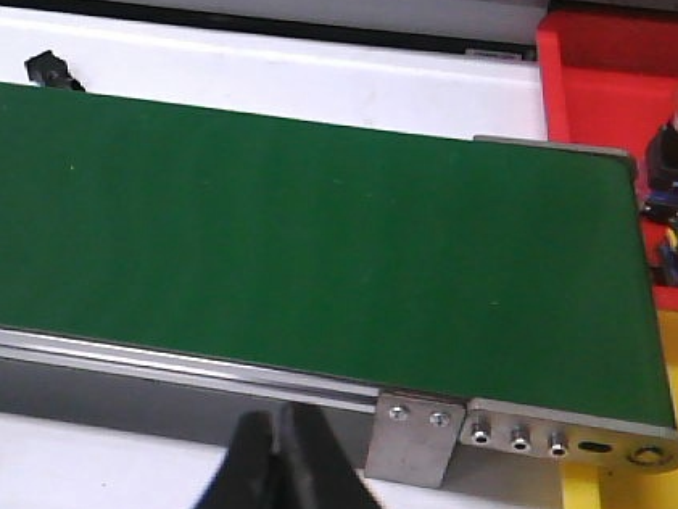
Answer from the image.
Given the spot at pixel <74, 58> and the spot at pixel <95, 434>, return the one closer to the camera. Tell me briefly.

Looks like the spot at pixel <95, 434>.

What's the extra depth of the spot at pixel <363, 7> beyond the spot at pixel <471, 455>? Tell me briefly.

It's 7.4 in deeper.

Please tell me the depth of the spot at pixel <554, 115> as seen from the camera. Tell me briefly.

Somewhere near 19.0 in.

Determine the distance from the spot at pixel <95, 434> to the spot at pixel <74, 58>. Tell me briefly.

About 11.5 in apart.

The spot at pixel <471, 455> and the spot at pixel <554, 115>: distance? Tell me briefly.

About 8.7 in, straight-line.

Is the spot at pixel <387, 20> less than 10 in out from the lens? True or false?

false

Tell me how far it is between the spot at pixel <387, 20> and the spot at pixel <363, 7>. Tell me briefly.

Looks like 0.8 in.

